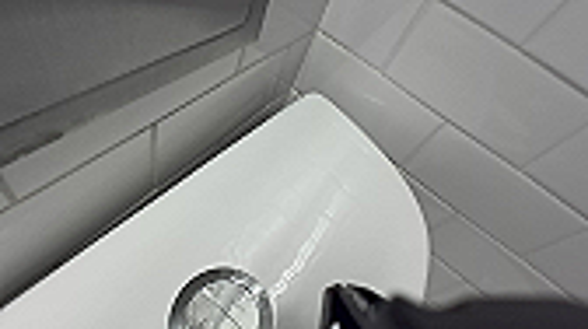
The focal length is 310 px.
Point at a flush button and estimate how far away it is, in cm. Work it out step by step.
Position in the image: (222, 306)
Edge pixels: (176, 297), (267, 297)
Span in the image = 267 - 176 = 91 px
True span: about 5.7 cm
Distance from the camera = focal length * true span / span in the image = 310 * 5.7 / 91 = 19.4 cm
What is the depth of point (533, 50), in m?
0.249
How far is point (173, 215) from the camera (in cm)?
22.7
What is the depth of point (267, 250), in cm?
23.2
